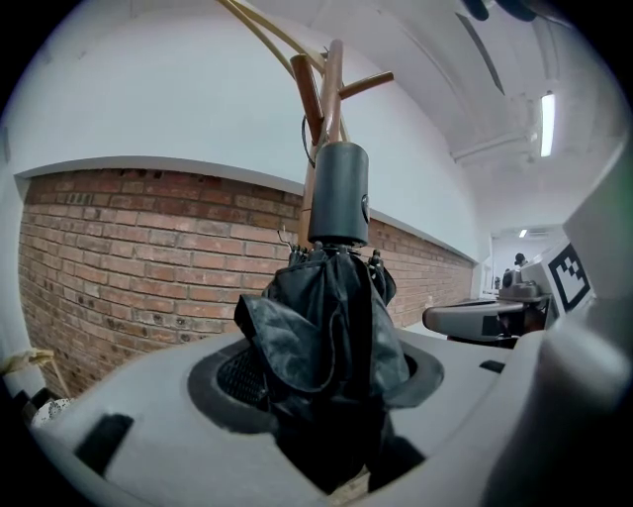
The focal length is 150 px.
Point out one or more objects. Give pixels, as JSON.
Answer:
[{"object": "bunched canopy", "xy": [331, 326]}]

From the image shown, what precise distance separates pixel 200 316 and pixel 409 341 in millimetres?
614

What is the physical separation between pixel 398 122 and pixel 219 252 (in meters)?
1.368

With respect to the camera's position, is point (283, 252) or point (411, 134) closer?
point (283, 252)

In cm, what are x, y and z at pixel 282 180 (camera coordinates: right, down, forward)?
(-11.4, -23.5, 45.0)

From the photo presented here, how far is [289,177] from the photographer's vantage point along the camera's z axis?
44.6 cm

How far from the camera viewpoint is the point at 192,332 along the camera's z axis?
1.338 ft

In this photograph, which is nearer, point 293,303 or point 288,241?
point 293,303

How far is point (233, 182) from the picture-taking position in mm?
483

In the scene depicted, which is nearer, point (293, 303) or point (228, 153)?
point (293, 303)

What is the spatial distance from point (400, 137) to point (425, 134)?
2.234 feet

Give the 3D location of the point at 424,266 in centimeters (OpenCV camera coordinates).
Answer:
(88.3, 11.5, 107.5)

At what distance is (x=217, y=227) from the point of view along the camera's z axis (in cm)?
46.3

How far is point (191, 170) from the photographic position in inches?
14.27

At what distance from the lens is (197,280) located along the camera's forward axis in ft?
1.410

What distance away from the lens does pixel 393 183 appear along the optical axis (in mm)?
696

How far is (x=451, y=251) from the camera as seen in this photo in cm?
133.9

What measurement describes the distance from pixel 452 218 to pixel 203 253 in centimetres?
188.0
